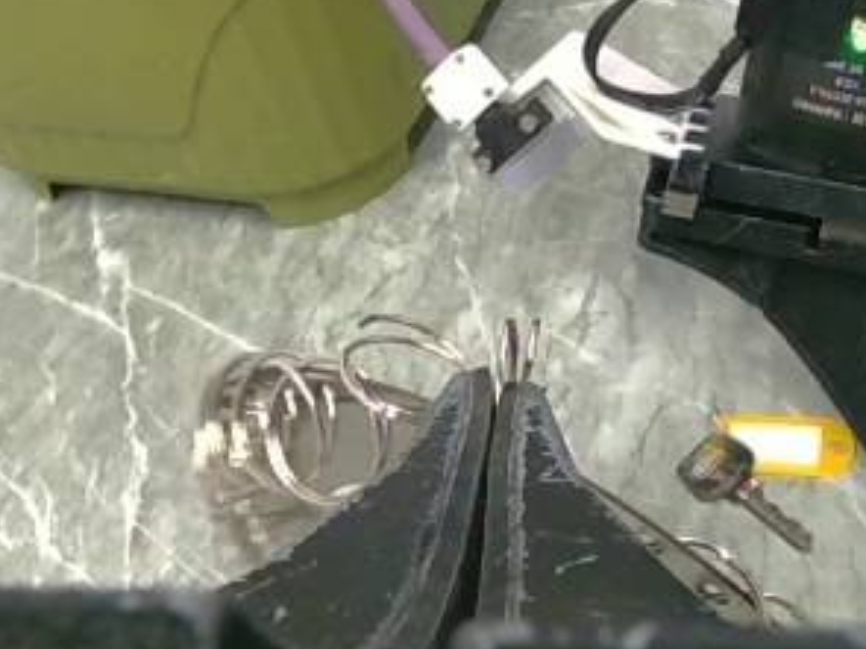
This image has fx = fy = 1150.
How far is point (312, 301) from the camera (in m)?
0.487
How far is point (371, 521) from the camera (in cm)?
9.6
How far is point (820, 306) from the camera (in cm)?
35.1
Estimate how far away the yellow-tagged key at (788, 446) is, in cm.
38.3
